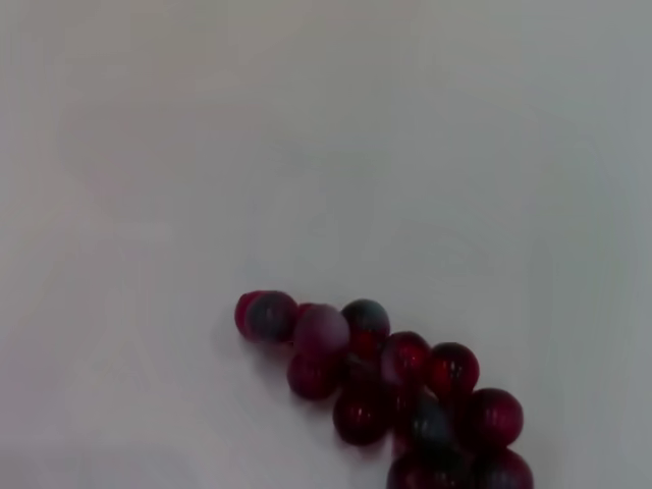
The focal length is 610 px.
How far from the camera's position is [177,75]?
313mm

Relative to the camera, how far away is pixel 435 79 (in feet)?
1.05

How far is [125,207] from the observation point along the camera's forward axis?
271 millimetres

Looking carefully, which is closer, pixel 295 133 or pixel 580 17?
pixel 295 133

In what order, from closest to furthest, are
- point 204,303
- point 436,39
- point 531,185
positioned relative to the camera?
point 204,303 < point 531,185 < point 436,39

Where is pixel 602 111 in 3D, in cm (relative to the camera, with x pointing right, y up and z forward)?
(13.7, 6.8, 31.5)

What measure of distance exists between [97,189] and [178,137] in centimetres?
4.5

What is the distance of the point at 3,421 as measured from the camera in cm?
22.7

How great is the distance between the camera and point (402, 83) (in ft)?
1.05

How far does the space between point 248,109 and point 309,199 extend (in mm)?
62

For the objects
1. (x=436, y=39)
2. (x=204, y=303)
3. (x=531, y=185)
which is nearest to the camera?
(x=204, y=303)

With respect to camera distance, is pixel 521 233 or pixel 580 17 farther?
pixel 580 17

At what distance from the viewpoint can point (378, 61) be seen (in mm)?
326

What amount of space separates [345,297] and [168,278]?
2.91 inches

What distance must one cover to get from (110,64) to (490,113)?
0.19 meters

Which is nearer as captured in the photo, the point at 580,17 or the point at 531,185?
the point at 531,185

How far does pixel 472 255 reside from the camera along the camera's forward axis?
270 mm

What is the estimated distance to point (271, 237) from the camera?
0.27 meters

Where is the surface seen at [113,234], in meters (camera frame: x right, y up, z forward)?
(-0.093, 0.005, 0.264)

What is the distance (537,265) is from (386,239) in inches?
2.61

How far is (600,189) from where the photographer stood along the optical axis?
11.42 inches

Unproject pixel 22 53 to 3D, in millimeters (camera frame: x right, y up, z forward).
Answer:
(-158, 98, 317)

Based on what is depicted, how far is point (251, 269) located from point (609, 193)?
16.9 cm
